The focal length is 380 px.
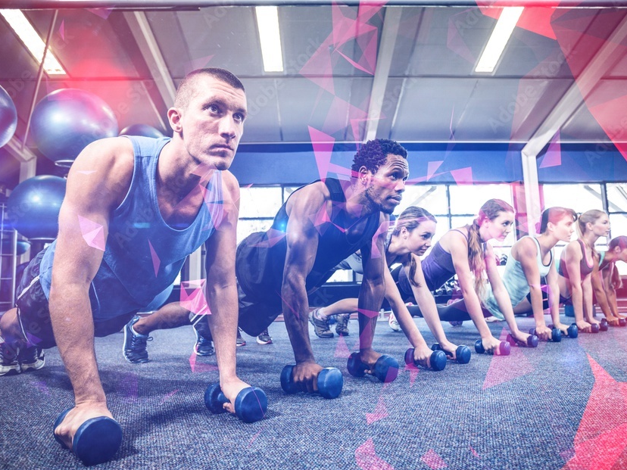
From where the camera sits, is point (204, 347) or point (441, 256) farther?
point (441, 256)

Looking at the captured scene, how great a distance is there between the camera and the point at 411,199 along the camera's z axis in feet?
19.3

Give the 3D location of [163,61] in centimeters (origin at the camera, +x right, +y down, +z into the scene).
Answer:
(-141, -164, 365)

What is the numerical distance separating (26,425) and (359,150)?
133cm

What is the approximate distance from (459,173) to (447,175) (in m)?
0.19

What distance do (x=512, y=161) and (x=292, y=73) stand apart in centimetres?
389

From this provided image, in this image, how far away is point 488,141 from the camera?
19.1 ft

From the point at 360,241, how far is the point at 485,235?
0.93 meters

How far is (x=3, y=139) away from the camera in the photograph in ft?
7.27

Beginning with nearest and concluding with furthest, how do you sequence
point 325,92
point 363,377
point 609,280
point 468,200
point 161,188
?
point 161,188
point 363,377
point 609,280
point 325,92
point 468,200

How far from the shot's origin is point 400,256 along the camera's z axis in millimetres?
2191

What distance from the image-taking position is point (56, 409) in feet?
3.47

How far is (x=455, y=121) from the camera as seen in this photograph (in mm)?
5256

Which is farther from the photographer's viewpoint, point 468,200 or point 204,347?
point 468,200

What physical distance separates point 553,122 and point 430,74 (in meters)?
2.02

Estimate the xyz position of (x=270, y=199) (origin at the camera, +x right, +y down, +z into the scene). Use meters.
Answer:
(-0.62, -0.52, 5.57)

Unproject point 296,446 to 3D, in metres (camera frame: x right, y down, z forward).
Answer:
(-0.03, 0.42, 0.76)

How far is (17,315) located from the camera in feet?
4.50

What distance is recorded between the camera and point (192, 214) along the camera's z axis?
40.8 inches

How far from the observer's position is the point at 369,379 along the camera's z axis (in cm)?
134

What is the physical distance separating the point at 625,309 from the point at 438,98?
10.4 ft

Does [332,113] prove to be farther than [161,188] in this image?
Yes

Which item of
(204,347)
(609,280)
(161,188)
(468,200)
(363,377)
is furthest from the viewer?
(468,200)
